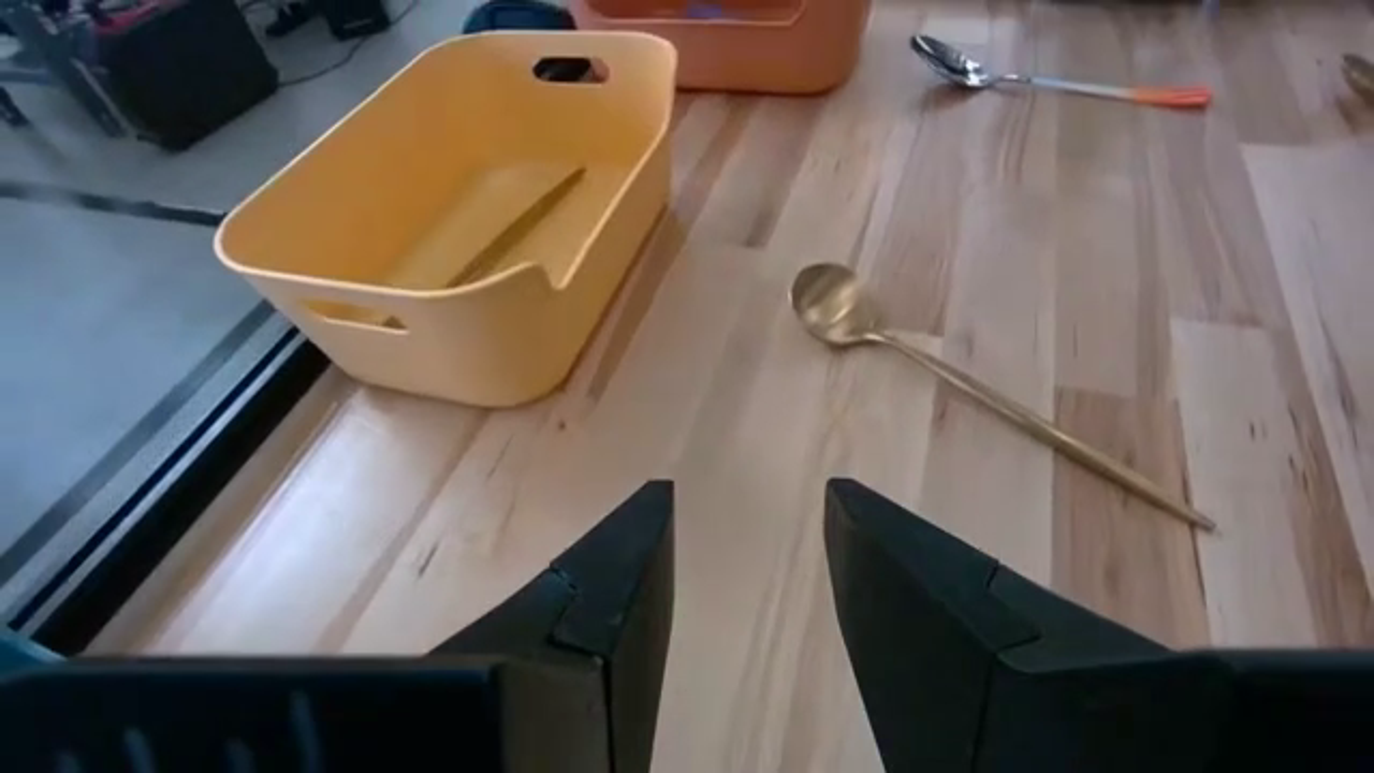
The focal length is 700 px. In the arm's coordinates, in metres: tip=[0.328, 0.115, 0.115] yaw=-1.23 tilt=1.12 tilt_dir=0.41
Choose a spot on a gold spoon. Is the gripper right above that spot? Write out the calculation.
Gold spoon: pixel (977, 387)
Spot straight below the gripper: (786, 763)
Gap right in the picture ≈ 0.088 m
Gap up in the picture ≈ 0.133 m
Picture right, in the arm's axes = (cos(yaw), sin(yaw)) = (cos(-1.23), sin(-1.23)) = (0.334, -0.942)
Picture up, in the arm's axes = (-sin(yaw), cos(yaw)) = (0.942, 0.334)
Move = gap right × picture right + gap up × picture up = 0.088 × (0.334, -0.942) + 0.133 × (0.942, 0.334) = (0.155, -0.038) m
New position = tip + move = (0.328, 0.115) + (0.155, -0.038) = (0.483, 0.077) m
Distance to move = √(0.155² + (-0.038)²) = 0.160 m
Lined up (within 0.02 m)? 0.160 ≥ 0.02, so no
